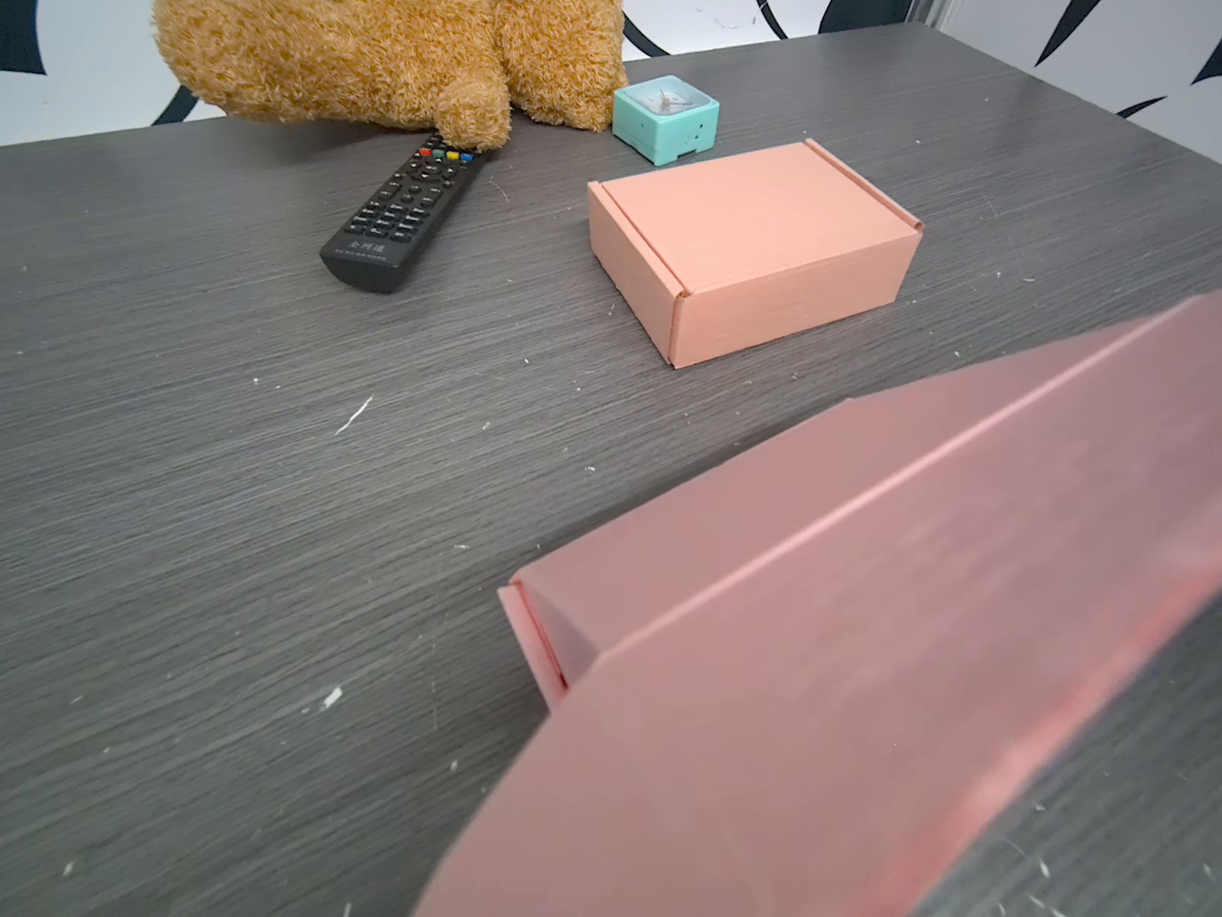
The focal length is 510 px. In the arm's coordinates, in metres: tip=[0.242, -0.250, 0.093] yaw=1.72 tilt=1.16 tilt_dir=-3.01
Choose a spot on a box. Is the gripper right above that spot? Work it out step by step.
Box: pixel (753, 246)
Spot straight below the gripper: (600, 800)
Error right in the picture: about 0.072 m
Error up in the picture: about 0.210 m
Picture right, in the arm's axes = (cos(yaw), sin(yaw)) = (cos(1.72), sin(1.72)) = (-0.149, 0.989)
Picture up, in the arm's axes = (-sin(yaw), cos(yaw)) = (-0.989, -0.149)
Move = error right * picture right + error up * picture up = 0.072 * (-0.149, 0.989) + 0.210 * (-0.989, -0.149) = (-0.218, 0.040) m
Goal = tip + move = (0.242, -0.250) + (-0.218, 0.040) = (0.024, -0.210) m
Length of the move = sqrt((-0.218)^2 + 0.040^2) = 0.222 m
Lined up (within 0.02 m)? 0.222 >= 0.02, so no
